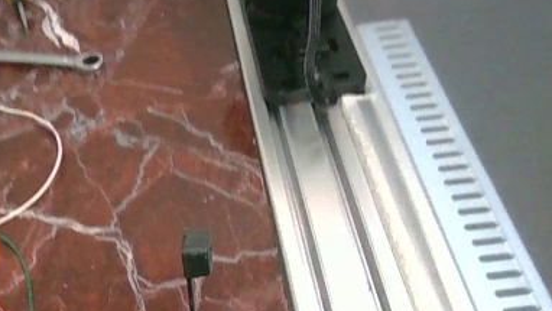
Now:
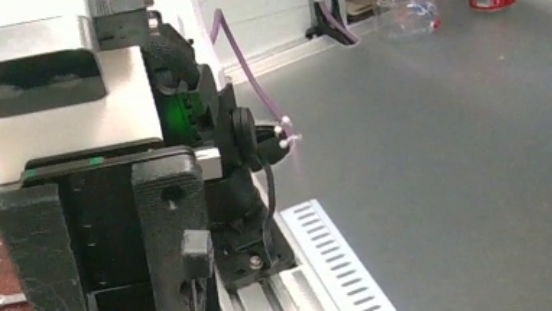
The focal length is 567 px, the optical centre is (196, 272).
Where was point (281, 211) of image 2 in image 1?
[357, 24]
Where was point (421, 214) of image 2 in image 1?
[546, 69]
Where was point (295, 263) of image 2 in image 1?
[365, 90]
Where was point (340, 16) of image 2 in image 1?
out of view
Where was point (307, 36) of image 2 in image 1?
out of view
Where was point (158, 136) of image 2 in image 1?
out of view
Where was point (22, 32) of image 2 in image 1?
out of view
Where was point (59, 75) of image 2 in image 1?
out of view
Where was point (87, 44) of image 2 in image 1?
out of view
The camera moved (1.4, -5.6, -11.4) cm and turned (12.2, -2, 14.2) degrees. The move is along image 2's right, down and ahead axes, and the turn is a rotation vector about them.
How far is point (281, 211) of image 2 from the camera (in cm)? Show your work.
In image 1: (357, 24)
Lens distortion: small
With the camera's turn undone = (357, 24) rotated by (-12.2, 2, -14.2) degrees = (318, 124)
Shift in y = 124 − 211 = -87 px
Pixels from centre = 124 − 272 = -148 px
Depth = (focal length × move down − pixels from centre × move ahead) / shift = (567 × (-5.6) − (-148) × (-11.4)) / (-87) = (-3175.2 − 1687.2) / (-87) = -4862.4 / (-87) = 55.9 cm
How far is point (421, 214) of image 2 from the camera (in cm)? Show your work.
In image 1: (546, 69)
Lens distortion: small
With the camera's turn undone = (546, 69) rotated by (-12.2, 2, -14.2) degrees = (506, 117)
Shift in y = 117 − 214 = -97 px
Pixels from centre = 117 − 272 = -155 px
Depth = (focal length × move down − pixels from centre × move ahead) / shift = (567 × (-5.6) − (-155) × (-11.4)) / (-97) = (-3175.2 − 1767) / (-97) = -4942.2 / (-97) = 51.0 cm
